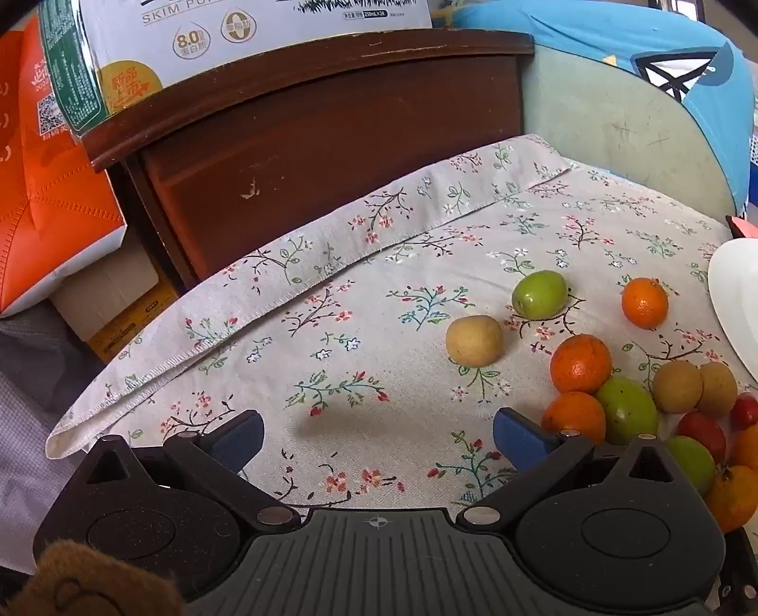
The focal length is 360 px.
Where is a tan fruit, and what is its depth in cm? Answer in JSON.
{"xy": [474, 340], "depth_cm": 16.8}
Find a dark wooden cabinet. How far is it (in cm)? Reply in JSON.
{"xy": [332, 157], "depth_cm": 26.0}
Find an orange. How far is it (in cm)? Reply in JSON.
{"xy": [645, 302], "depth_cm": 16.1}
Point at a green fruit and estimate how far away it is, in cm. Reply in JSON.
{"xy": [539, 294], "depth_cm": 18.3}
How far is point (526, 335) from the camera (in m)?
0.188
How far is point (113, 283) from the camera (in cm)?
28.9
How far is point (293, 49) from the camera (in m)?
0.182
